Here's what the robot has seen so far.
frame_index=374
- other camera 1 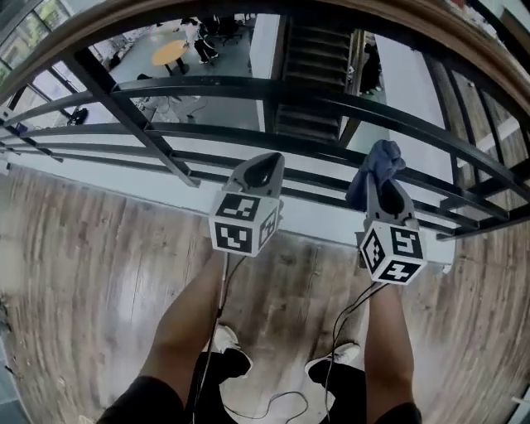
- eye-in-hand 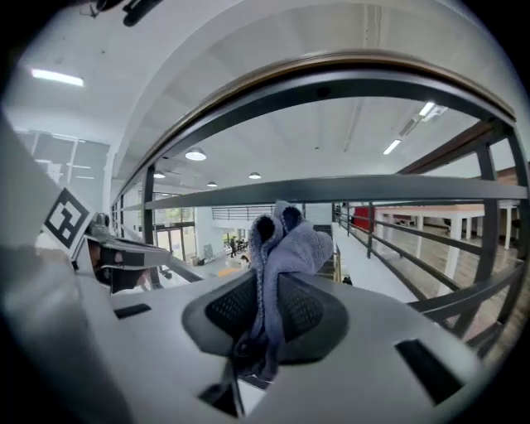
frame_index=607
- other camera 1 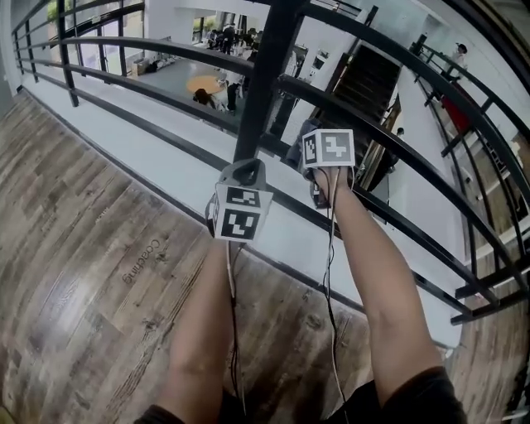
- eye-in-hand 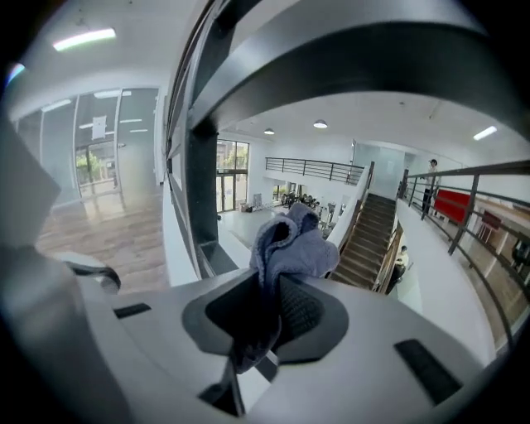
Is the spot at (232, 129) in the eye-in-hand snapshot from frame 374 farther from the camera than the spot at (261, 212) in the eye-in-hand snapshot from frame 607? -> no
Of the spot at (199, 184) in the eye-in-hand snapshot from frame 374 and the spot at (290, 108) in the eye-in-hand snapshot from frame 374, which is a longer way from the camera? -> the spot at (199, 184) in the eye-in-hand snapshot from frame 374
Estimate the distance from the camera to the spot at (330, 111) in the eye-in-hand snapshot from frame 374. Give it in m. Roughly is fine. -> 3.0 metres
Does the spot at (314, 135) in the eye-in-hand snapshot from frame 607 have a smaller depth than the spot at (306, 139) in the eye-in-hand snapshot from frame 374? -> no
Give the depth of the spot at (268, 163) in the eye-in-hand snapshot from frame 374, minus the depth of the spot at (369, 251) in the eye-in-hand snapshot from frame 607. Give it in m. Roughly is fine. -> 3.8 metres
